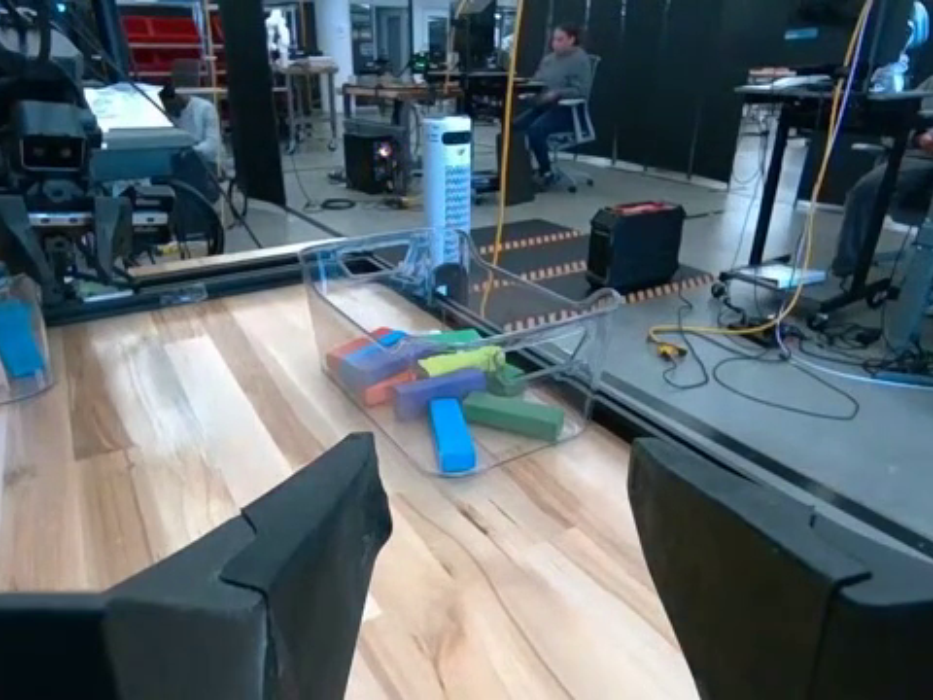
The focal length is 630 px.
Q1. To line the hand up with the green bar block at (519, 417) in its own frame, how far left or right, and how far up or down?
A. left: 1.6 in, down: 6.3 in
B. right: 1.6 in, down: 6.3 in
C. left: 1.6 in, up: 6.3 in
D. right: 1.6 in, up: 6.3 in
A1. B

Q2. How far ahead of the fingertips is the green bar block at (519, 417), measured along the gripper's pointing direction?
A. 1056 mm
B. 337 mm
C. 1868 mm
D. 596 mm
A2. B

